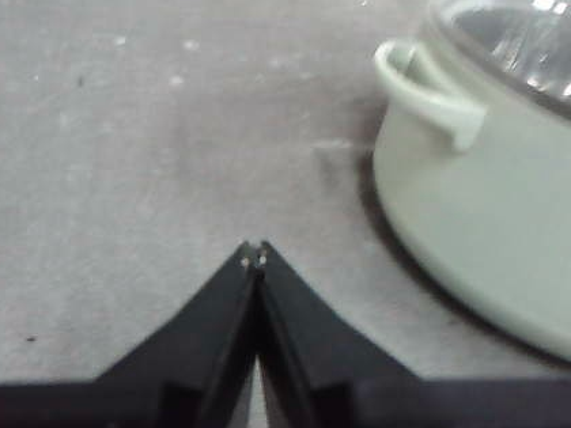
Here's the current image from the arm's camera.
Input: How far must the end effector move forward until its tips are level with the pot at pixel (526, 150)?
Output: Roughly 14.3 cm ahead of the tips.
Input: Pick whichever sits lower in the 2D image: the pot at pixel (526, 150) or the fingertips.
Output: In the 2D image, the fingertips appear lower than the pot at pixel (526, 150).
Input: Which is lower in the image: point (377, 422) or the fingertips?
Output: In the image, point (377, 422) appears lower than the fingertips.
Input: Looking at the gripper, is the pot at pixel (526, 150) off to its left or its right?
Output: Hmm, right.
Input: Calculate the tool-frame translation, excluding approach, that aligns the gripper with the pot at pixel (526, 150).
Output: You'd move 12.2 cm right and 3.1 cm down.
